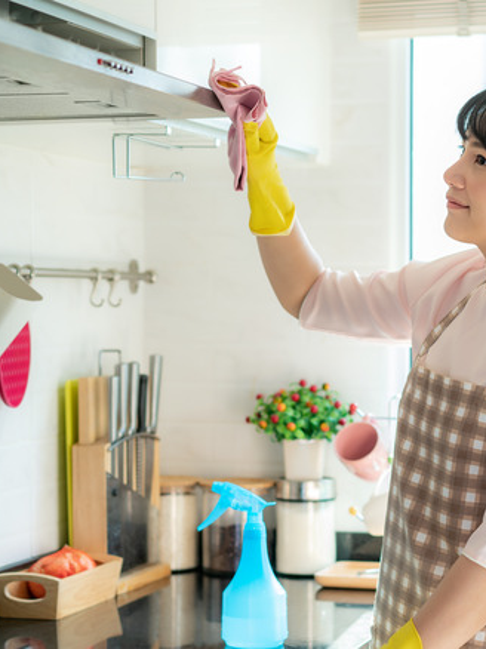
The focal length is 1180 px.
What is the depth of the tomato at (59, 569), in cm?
215.2
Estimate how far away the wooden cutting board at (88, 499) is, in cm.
226.0
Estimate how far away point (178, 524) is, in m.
2.455
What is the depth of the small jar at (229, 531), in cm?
244.1
